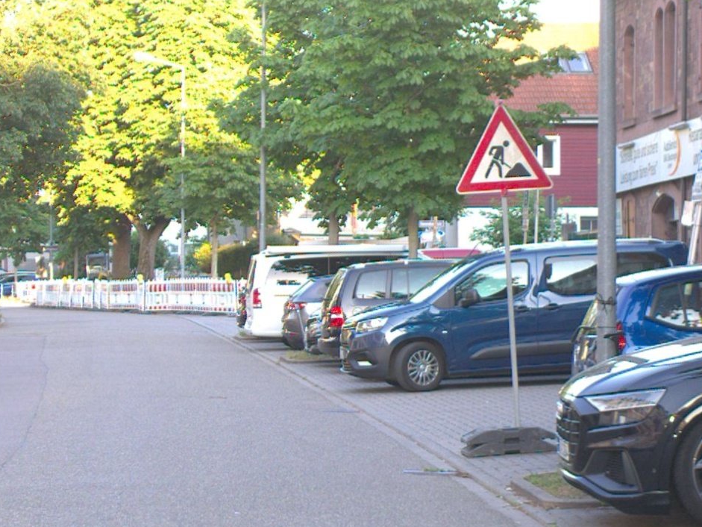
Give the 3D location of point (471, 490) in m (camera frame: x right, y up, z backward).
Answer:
(0.88, -1.64, -18.64)

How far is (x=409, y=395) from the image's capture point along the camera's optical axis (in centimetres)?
3084

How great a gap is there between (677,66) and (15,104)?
19.5 m

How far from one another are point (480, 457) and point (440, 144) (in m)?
21.2

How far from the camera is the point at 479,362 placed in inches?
1281

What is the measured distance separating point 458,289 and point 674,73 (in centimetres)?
2142

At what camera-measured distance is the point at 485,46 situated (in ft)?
135

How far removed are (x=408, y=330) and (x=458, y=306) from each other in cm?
71

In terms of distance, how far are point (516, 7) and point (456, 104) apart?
90.9 inches

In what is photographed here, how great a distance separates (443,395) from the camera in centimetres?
3043

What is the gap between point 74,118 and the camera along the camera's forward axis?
66445mm

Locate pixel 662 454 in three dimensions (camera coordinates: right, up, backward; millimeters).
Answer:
(1831, -1118, -15094)

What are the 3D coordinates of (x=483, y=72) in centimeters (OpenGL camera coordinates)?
(217, 310, -4192)

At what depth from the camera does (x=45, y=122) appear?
68.1 m

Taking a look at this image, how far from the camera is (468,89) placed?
43199mm

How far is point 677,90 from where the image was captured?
5251 cm

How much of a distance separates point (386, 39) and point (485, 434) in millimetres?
18229

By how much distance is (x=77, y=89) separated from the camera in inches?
2590
